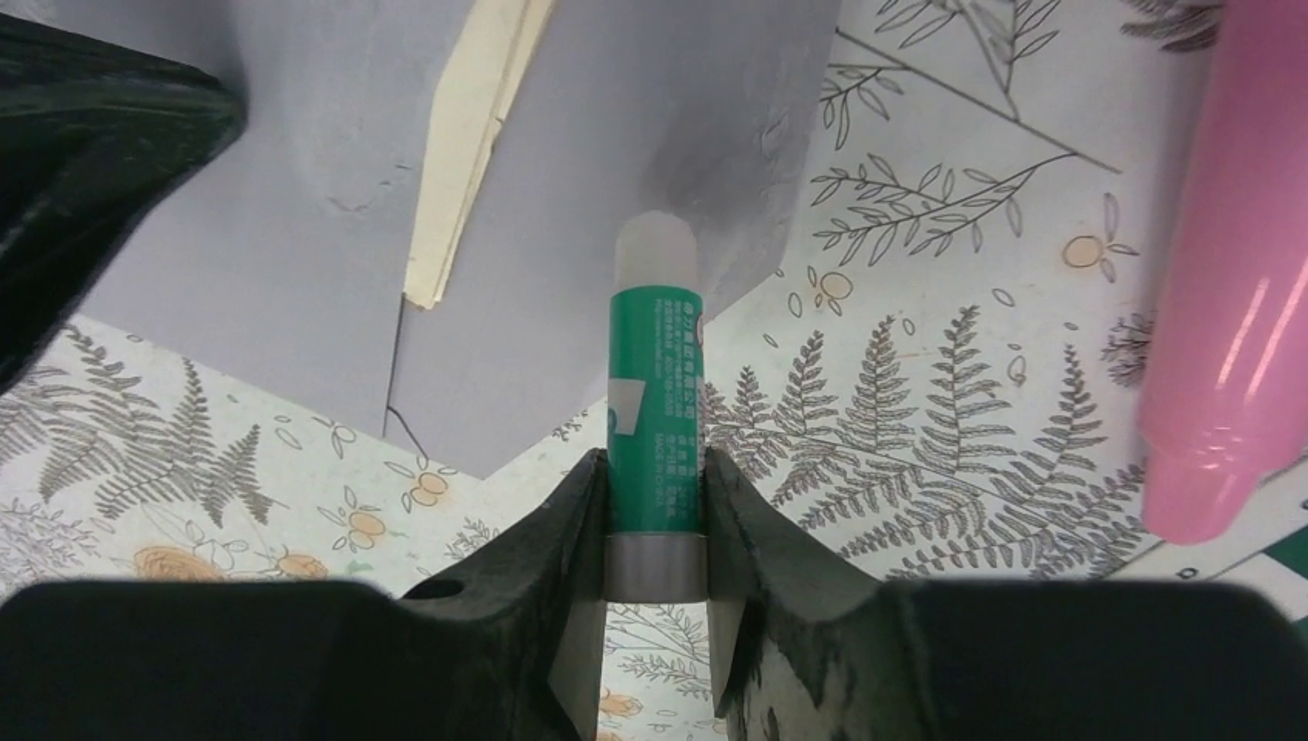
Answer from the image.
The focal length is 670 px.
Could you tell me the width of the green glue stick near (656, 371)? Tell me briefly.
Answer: The green glue stick near (656, 371): about 1.8 cm.
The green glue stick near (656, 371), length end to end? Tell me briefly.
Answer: It comes to about 7.7 cm.
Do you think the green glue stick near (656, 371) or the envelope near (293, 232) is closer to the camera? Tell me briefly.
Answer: The green glue stick sits closer.
